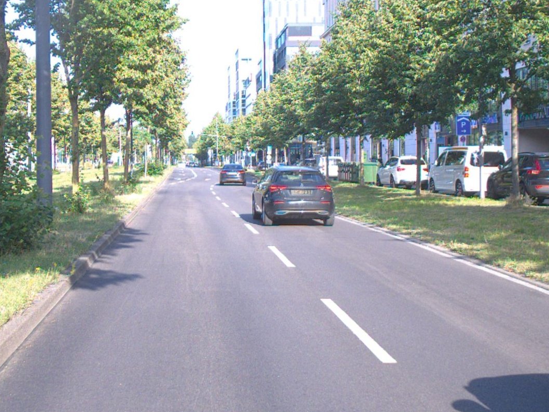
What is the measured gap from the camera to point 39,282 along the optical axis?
9.34 meters

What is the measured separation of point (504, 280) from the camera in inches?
465

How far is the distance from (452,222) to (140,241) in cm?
800

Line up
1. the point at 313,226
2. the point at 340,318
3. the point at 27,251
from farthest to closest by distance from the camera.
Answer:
the point at 313,226
the point at 27,251
the point at 340,318

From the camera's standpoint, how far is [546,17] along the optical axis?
22.0m

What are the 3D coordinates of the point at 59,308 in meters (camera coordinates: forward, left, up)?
(8.95, 2.32, -1.06)

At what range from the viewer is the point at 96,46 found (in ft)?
81.0

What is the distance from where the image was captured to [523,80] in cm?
2429

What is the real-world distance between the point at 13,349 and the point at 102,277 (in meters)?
4.88

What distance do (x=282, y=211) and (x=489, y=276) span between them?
27.2 feet

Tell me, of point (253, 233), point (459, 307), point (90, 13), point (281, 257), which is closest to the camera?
point (459, 307)

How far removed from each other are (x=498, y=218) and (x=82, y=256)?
476 inches

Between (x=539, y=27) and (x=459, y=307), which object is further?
(x=539, y=27)

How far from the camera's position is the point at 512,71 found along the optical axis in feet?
76.3

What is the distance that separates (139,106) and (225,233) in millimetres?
23031

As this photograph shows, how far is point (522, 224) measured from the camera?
19295 mm

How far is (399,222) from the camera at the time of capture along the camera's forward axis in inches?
827

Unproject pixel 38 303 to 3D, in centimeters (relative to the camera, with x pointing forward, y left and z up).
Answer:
(838, 239, -94)

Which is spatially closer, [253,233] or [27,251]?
[27,251]

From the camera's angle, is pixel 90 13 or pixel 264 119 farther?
pixel 264 119

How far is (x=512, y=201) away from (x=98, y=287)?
15473 mm

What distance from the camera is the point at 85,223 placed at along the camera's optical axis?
61.9ft

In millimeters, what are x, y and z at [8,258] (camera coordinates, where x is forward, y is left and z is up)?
(11453, 3707, -705)
